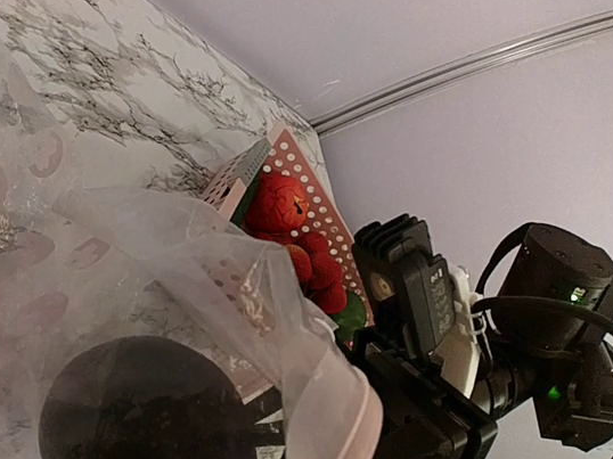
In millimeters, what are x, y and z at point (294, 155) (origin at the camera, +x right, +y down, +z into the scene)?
(-13, -81, 415)

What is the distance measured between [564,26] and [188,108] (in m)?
0.735

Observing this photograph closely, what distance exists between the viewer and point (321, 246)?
0.413 meters

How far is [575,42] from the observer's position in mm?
598

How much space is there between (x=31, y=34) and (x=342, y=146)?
0.641m

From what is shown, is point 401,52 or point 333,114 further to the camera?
point 333,114

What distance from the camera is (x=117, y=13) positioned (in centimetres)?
32.5

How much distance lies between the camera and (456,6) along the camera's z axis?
0.535 meters

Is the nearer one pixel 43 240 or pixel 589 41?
pixel 43 240

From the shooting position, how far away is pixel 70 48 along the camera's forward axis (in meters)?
0.259

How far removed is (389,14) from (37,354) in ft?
2.034

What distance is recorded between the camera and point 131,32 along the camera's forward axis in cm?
33.8

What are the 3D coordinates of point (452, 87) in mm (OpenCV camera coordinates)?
(296, -292, 710)

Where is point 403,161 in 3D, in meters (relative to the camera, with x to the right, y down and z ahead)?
(0.191, -0.135, 0.732)

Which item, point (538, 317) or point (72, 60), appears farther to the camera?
point (72, 60)

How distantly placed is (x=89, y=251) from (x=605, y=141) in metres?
0.794

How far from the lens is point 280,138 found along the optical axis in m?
0.404

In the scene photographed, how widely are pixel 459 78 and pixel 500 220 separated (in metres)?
0.299

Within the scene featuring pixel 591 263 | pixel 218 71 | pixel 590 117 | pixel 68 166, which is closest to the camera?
pixel 591 263

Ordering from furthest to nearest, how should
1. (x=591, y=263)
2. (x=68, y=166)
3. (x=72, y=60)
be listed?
(x=72, y=60) → (x=68, y=166) → (x=591, y=263)

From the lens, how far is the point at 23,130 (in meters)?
0.206

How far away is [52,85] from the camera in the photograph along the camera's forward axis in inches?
9.32

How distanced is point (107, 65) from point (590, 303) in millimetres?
403
